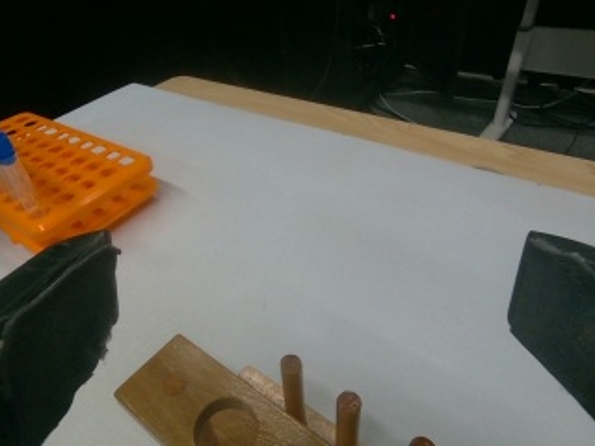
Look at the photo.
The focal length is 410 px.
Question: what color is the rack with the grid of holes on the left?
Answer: It's orange.

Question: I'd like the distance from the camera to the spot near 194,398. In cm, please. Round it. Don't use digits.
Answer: Fifteen centimetres

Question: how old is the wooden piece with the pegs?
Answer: Can't tell its age from a photo.

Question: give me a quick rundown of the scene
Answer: A white tabletop with a light wood edge, with an orange rack holding a blue-capped clear tube on the left and a wooden piece with upright pegs at the bottom. Two dark gripper fingers come in from the left and right sides. The background is mostly dark, with some cables and a light-colored metal leg or frame at upper right.

